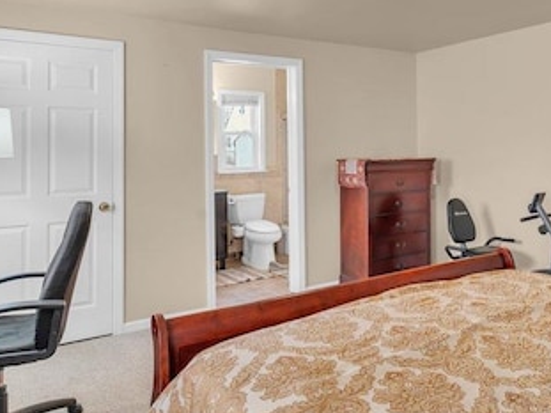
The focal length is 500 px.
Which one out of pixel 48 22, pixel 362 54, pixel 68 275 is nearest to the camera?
pixel 68 275

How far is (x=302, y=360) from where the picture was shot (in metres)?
1.60

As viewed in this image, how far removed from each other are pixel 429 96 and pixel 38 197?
3.59 m

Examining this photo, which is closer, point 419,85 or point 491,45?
point 491,45

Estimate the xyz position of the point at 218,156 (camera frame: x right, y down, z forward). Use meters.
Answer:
(-0.67, -0.64, 6.39)

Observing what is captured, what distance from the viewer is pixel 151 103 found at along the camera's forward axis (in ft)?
13.1

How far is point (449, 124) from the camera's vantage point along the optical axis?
475 cm

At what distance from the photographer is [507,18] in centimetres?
357

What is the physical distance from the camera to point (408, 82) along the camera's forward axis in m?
5.06

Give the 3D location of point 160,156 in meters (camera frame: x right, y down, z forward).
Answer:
(-0.87, -0.41, 4.07)

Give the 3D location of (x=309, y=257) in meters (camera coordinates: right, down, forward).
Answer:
(0.34, 0.45, 4.74)

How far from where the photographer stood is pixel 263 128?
6.40 meters

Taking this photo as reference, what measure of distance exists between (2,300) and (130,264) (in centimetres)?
81

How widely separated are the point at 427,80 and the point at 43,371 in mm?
4035

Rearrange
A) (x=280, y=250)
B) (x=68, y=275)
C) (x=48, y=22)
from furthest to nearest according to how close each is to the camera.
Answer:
(x=280, y=250) > (x=48, y=22) > (x=68, y=275)

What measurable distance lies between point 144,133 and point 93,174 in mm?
464

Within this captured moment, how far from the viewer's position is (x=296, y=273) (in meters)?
4.75

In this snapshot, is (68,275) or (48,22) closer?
(68,275)

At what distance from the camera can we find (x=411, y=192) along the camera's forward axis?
4.72m

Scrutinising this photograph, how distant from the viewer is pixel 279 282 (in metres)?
5.33

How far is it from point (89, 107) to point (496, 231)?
138 inches

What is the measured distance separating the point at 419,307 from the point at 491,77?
3.02m

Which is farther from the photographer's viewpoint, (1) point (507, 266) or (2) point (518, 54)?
(2) point (518, 54)
